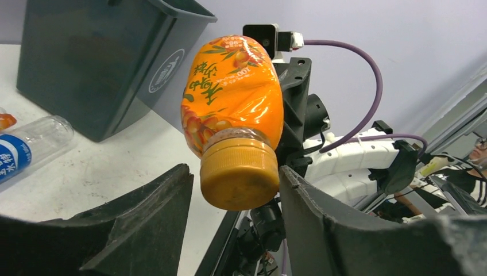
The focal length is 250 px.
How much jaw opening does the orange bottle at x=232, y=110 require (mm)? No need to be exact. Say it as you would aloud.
sixty millimetres
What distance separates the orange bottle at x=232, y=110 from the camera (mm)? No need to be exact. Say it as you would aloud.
one hundred thirty-eight millimetres
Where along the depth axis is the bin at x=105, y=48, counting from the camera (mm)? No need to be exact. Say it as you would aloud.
four hundred forty-one millimetres
